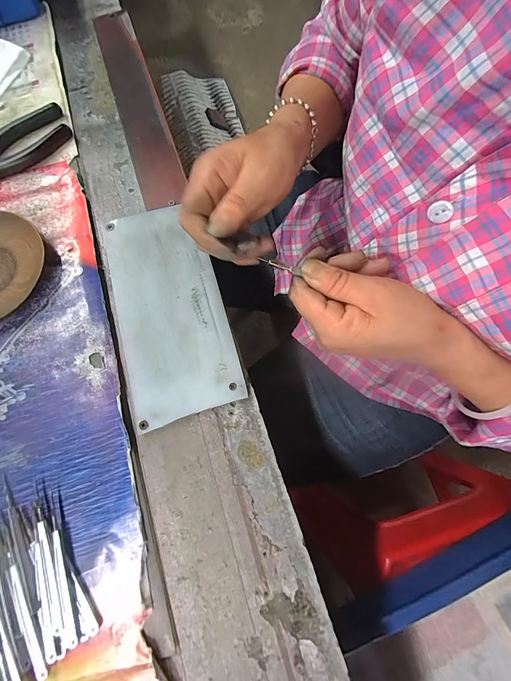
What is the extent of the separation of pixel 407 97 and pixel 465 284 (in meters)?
0.130

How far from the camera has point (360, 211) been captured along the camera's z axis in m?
0.267

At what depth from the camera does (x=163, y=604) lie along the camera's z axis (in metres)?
0.219

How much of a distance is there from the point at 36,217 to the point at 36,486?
251 mm

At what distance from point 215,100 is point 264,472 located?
4.235ft

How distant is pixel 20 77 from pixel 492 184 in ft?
1.624

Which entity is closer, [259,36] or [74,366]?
[74,366]

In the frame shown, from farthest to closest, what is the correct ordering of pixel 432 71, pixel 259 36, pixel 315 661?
pixel 259 36 → pixel 315 661 → pixel 432 71

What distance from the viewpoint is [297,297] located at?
232mm

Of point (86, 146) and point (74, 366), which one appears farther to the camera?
point (86, 146)

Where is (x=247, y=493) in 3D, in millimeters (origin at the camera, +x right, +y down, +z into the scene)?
(-10, 115, 242)

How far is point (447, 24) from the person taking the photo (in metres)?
0.180

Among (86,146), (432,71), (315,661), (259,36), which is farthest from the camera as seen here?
(259,36)

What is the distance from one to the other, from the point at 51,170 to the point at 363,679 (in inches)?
24.86

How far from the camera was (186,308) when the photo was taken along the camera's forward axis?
0.864 feet

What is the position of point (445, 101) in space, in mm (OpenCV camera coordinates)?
(109, -142, 182)

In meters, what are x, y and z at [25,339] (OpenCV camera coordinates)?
(-0.208, -0.002, 0.248)

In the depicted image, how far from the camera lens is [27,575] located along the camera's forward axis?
205 millimetres

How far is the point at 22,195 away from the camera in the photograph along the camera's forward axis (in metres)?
0.279

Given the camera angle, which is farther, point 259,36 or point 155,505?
point 259,36

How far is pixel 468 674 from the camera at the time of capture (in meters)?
0.371

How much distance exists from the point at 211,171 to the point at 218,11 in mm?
1743

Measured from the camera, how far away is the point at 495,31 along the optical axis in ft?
0.531
